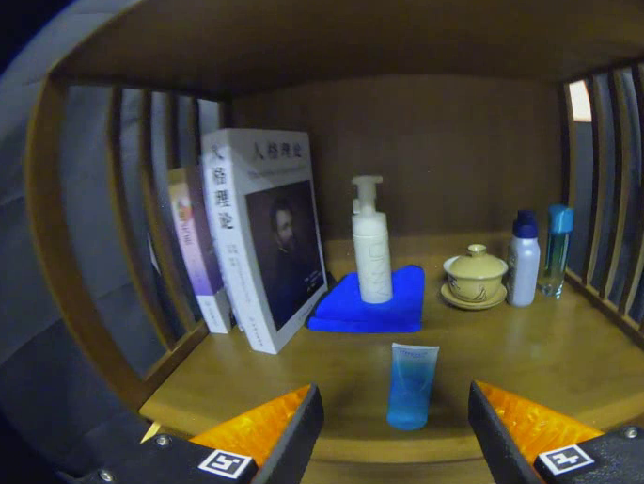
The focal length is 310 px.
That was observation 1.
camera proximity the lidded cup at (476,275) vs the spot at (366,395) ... spot at (366,395)
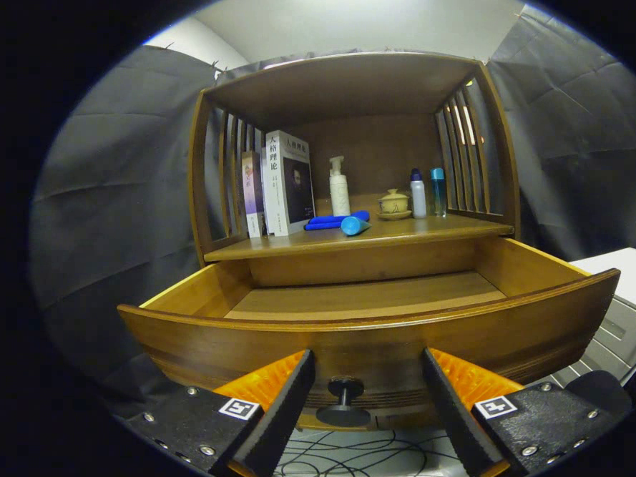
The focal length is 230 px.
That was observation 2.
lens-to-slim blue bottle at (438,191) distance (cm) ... 51.8
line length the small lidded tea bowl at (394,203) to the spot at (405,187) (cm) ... 15.2
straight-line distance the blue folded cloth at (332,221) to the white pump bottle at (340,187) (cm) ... 10.2
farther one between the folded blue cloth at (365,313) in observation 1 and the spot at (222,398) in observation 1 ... folded blue cloth at (365,313) in observation 1
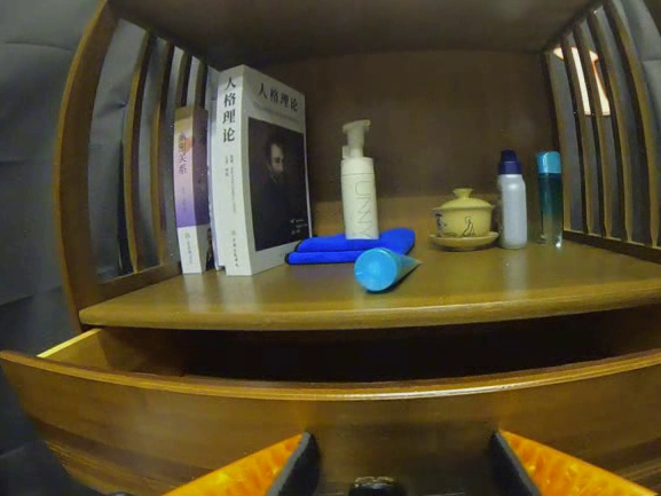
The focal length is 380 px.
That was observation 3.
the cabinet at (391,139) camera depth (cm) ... 54.4
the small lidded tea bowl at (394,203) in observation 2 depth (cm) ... 51.3
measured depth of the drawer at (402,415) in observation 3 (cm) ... 12.9
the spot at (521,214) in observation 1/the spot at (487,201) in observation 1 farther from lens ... spot at (487,201) in observation 1
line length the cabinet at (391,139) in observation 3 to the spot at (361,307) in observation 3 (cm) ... 39.6
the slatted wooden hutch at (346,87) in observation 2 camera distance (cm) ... 41.4
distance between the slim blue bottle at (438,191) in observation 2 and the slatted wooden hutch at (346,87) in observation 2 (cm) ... 36.6
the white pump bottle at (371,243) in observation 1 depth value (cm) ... 35.6
